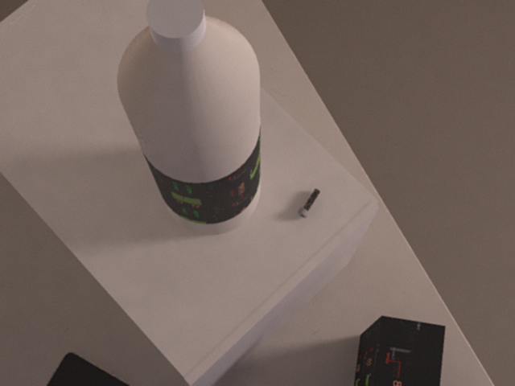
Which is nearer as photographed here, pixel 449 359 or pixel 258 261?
pixel 258 261

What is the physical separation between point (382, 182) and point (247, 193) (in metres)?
1.248

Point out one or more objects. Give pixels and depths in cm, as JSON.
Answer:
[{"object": "bolt", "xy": [308, 203], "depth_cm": 68.7}]

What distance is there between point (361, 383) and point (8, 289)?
43.0cm

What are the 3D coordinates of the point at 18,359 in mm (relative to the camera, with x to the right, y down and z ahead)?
(-277, 194, 899)

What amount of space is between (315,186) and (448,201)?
1.181m

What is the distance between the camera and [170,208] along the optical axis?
25.80 inches

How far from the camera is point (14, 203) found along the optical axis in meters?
0.953

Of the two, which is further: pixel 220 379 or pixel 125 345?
pixel 125 345

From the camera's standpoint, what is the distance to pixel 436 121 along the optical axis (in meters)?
1.870

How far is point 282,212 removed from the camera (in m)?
0.692

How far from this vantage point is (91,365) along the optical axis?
0.888 m

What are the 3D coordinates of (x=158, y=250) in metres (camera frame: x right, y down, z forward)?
(-0.088, 0.051, 0.682)

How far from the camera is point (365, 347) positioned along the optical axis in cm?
83.1

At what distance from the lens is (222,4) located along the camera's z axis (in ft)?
3.382

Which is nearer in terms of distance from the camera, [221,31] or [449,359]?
[221,31]

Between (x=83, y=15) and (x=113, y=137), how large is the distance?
131 millimetres

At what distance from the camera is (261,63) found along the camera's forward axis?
100.6cm
